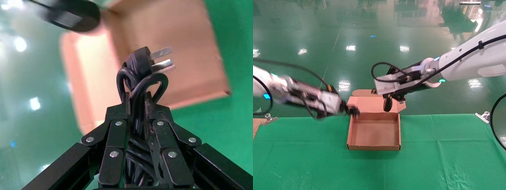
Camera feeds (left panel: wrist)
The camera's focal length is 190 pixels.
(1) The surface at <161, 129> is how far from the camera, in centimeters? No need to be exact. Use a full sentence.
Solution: The distance between the lens and the surface at <161, 129> is 12 centimeters.
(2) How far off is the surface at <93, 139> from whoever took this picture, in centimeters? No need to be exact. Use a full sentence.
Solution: The range from the camera to the surface at <93, 139> is 11 centimeters.
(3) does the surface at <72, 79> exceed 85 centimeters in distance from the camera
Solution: No
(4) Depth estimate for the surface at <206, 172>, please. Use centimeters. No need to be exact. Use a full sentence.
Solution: The range from the camera to the surface at <206, 172> is 10 centimeters.
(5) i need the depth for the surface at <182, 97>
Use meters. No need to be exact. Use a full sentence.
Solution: The surface at <182, 97> sits 0.36 meters from the camera.
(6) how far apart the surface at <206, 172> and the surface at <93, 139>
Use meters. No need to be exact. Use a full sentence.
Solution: From the surface at <206, 172> to the surface at <93, 139> it is 0.06 meters.
